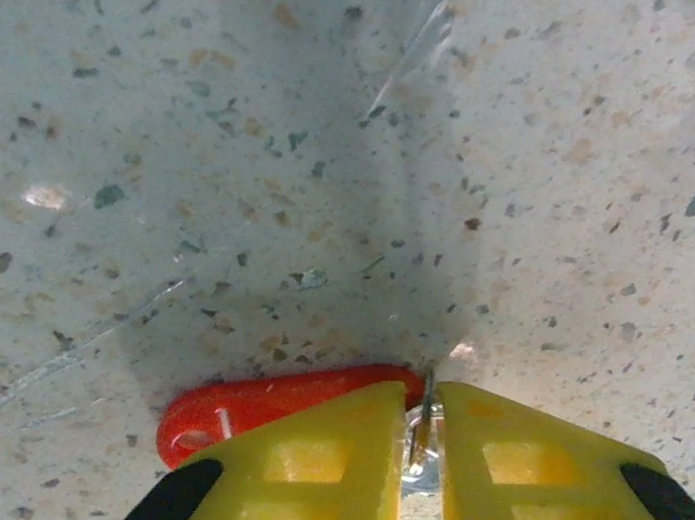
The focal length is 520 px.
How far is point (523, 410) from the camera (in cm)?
7.7
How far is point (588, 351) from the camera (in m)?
0.102
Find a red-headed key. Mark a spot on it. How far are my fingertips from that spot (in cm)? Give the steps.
Where the fingertips would meet: at (420, 407), depth ≈ 9.3 cm
Red-headed key: at (274, 402), depth ≈ 9.0 cm
Ahead = object depth - fingertip depth = 9.0 - 9.3 = -0.3 cm
Right of the fingertips ≈ -2.5 cm
Down from the fingertips ≈ -0.2 cm
Distance = sqrt(ahead^2 + right^2 + down^2) = sqrt((-0.3)^2 + (-2.5)^2 + (-0.2)^2) = 2.5 cm
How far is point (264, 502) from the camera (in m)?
0.058
